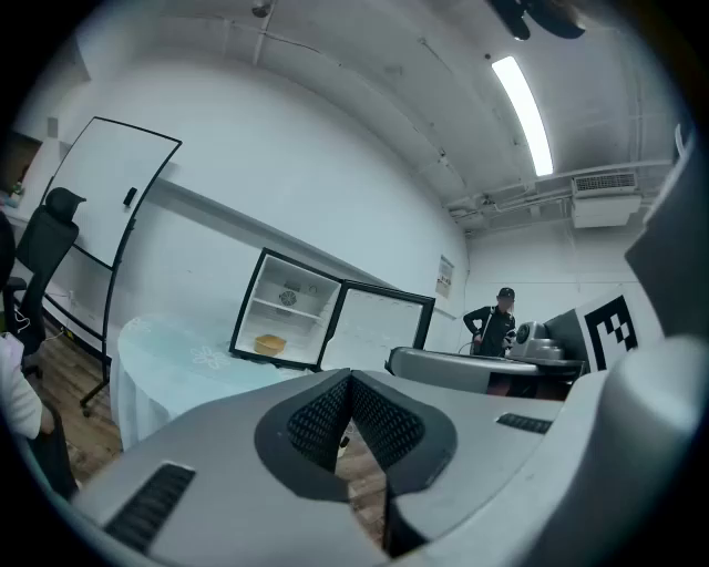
closer to camera (the spot at pixel (493, 226) vs the spot at pixel (406, 204)): The spot at pixel (406, 204)
camera-to-spot at pixel (312, 207) distance: 4.0 ft
the spot at pixel (322, 199) behind the spot at pixel (418, 308) (depth): 2.2 ft
the spot at pixel (403, 310) or the spot at pixel (336, 169) farther away: The spot at pixel (336, 169)
